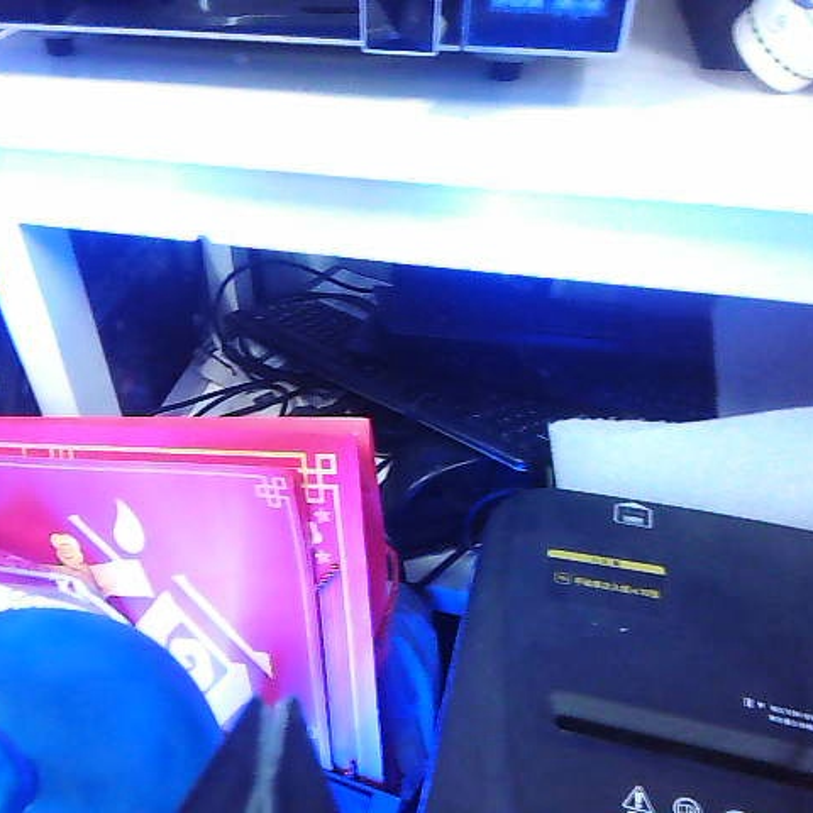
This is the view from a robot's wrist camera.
how much to nudge the hand left or right for the black shredder at x=673, y=661
In centimetres, please.
=> right by 17.8 cm
what's the forward distance to the black shredder at x=673, y=661 from the fingertips along the tool axis
In centimetres, please.
=> 21.8 cm
